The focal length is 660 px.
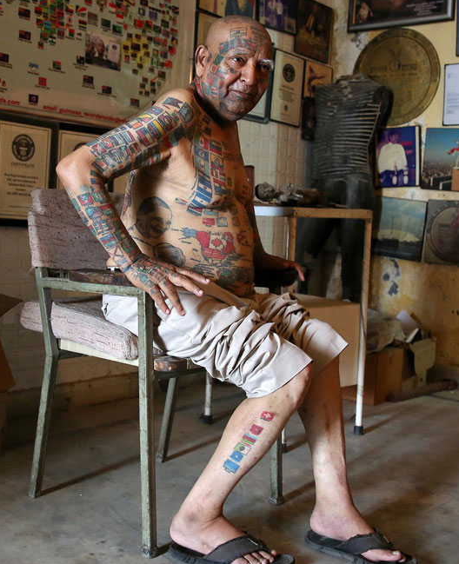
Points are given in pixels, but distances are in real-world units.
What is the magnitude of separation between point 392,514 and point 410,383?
5.27 ft

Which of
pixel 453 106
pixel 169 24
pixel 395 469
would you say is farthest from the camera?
pixel 453 106

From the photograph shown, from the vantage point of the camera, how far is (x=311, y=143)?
163 inches

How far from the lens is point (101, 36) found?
2872mm

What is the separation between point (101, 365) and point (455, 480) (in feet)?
5.27

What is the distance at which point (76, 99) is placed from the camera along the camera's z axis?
2.83 meters

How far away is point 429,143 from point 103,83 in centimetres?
200

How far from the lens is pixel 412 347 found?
3485 millimetres

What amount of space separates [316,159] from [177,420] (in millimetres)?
1920

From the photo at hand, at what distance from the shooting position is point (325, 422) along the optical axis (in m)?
1.80

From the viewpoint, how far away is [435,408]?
328 cm

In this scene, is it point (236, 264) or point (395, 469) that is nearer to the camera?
point (236, 264)

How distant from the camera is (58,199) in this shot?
198 cm

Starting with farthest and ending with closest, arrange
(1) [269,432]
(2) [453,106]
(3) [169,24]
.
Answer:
(2) [453,106] → (3) [169,24] → (1) [269,432]

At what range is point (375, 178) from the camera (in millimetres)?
4121

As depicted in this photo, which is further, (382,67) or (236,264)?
(382,67)

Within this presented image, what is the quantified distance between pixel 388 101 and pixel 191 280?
2823 millimetres

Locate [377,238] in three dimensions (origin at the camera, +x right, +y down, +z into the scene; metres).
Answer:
(0.93, -0.27, 4.11)

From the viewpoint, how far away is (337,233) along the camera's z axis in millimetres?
4092

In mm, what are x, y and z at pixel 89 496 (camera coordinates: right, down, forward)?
(-426, 655, 2054)

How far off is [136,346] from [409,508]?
1039 mm

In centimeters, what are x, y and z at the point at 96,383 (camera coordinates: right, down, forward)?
(-61, 47, 306)

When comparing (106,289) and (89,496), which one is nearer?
(106,289)
